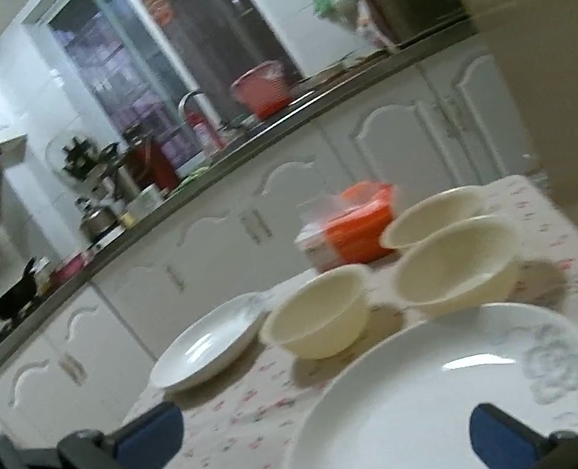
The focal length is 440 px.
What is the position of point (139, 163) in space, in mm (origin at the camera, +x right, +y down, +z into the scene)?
(-646, -321, 1829)

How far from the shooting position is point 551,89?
26.22 inches

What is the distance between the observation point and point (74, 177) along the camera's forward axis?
6.455 feet

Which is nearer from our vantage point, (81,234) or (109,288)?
(109,288)

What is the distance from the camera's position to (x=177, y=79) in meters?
1.952

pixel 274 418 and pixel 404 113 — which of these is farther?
pixel 404 113

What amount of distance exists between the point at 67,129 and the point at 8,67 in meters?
0.566

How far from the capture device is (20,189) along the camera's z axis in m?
1.839

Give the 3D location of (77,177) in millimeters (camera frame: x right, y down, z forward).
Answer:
(-1023, -302, 1971)

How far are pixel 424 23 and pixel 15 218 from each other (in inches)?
75.97

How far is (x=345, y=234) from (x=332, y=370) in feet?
0.566

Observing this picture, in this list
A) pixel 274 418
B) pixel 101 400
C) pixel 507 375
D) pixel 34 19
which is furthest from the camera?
pixel 34 19

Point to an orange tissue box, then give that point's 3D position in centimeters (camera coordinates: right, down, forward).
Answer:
[347, 232], at (6.1, -0.3, 46.1)

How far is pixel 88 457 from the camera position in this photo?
0.072 metres

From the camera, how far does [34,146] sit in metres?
1.942

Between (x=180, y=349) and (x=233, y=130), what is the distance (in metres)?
1.439

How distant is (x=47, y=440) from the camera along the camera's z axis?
3.787ft

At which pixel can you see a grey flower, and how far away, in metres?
(555,366), 0.187 metres

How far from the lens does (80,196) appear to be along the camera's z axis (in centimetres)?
200.4
